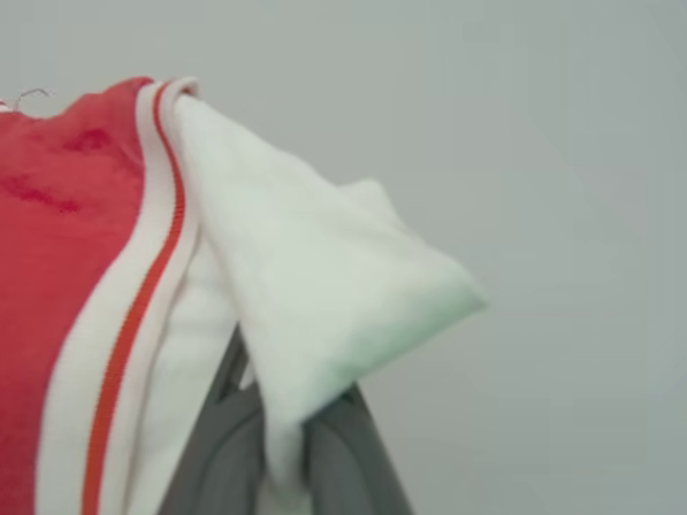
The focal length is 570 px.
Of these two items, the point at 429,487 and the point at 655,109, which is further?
the point at 429,487

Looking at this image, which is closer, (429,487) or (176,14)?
(176,14)

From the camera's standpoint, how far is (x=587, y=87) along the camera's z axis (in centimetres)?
30.6

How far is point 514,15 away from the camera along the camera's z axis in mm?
298

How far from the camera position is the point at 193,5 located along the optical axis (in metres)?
0.306

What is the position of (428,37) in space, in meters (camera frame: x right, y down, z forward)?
(0.043, -0.115, 0.303)

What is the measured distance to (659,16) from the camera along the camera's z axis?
29.7 cm

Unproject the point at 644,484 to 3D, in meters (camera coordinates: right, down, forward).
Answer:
(0.196, 0.149, 0.381)

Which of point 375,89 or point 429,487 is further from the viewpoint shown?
point 429,487

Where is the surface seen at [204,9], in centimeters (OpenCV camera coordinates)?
(-7.7, -13.7, 30.7)

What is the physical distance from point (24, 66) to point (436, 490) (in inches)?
14.91

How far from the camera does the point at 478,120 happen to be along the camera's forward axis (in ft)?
1.034

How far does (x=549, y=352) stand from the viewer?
14.13 inches

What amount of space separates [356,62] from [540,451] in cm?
26.9

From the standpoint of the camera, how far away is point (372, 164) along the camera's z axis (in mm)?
334

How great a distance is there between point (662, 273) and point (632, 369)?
6.8 centimetres

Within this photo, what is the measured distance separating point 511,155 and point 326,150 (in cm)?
10.2

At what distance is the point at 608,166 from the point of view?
31.7 centimetres

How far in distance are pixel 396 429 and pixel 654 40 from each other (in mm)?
265

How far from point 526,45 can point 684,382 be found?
0.757ft

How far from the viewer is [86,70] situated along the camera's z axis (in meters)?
0.315
